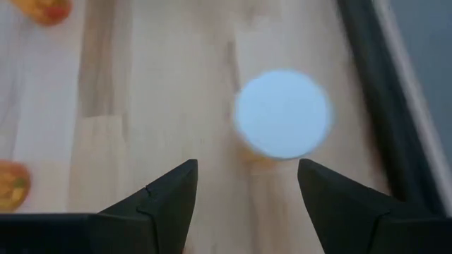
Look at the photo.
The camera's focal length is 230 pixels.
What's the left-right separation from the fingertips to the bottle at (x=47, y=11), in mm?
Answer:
left by 166 mm
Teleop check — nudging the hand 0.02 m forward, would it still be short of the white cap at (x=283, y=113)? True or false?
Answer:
false
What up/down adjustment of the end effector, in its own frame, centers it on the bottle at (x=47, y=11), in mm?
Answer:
up by 81 mm
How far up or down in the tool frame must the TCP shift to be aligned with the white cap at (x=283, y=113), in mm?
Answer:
up by 24 mm
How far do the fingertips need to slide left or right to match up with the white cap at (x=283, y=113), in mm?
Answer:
right by 16 mm
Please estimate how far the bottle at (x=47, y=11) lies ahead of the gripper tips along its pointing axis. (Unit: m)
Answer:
0.122 m
